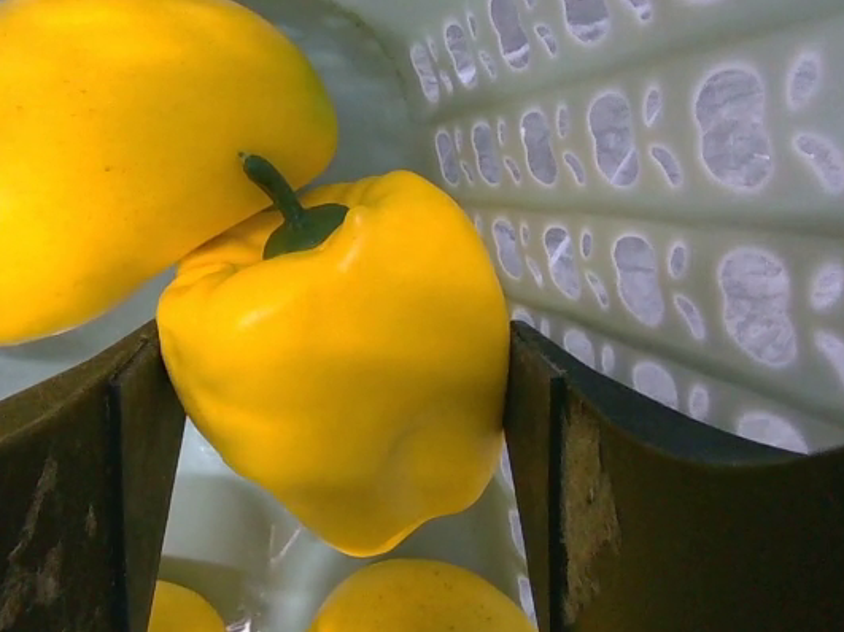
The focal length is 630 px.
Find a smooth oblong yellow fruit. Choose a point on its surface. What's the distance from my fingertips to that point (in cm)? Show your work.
Where the fingertips would meet: pixel (361, 326), depth ≈ 14.9 cm
Smooth oblong yellow fruit: pixel (50, 140), depth ≈ 11.0 cm
Forward = object depth − fingertip depth = 11.0 − 14.9 = -3.9 cm
Right of the fingertips ≈ -5.5 cm
Down from the fingertips ≈ -3.7 cm
Total distance = √(forward² + right² + down²) = √((-3.9)² + (-5.5)² + (-3.7)²) = 7.7 cm
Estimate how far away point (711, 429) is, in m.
0.080
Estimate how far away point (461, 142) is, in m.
0.149
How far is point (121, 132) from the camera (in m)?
0.114
